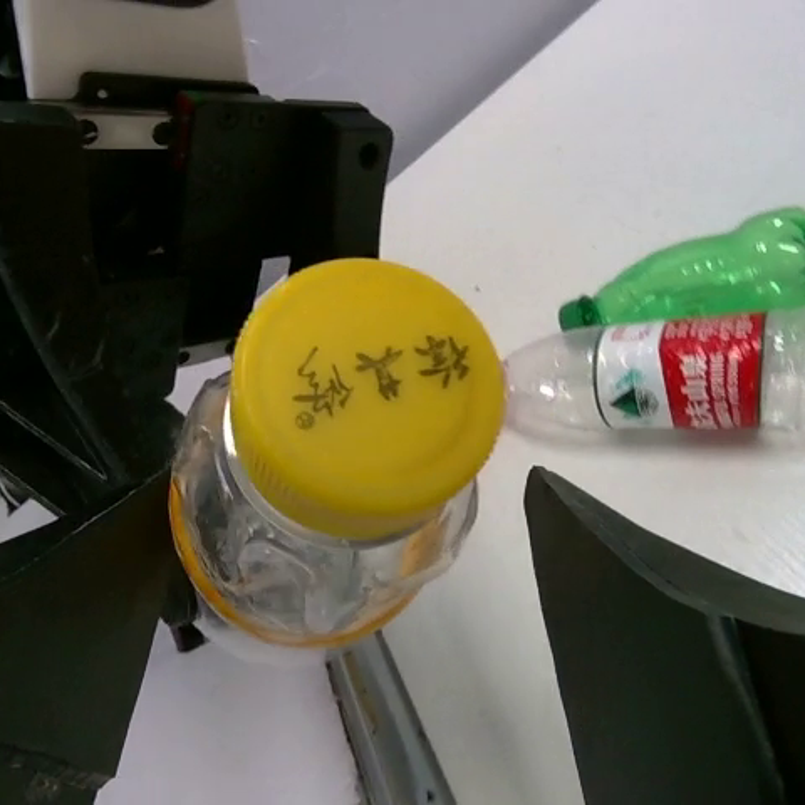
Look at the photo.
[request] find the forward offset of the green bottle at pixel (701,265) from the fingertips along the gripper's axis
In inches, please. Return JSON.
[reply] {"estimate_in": 9}
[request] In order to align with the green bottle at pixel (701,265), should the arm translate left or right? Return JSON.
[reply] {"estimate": "right"}
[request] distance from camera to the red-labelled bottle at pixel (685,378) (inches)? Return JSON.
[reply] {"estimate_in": 14}
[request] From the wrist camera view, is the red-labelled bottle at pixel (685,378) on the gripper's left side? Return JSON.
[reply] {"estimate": false}
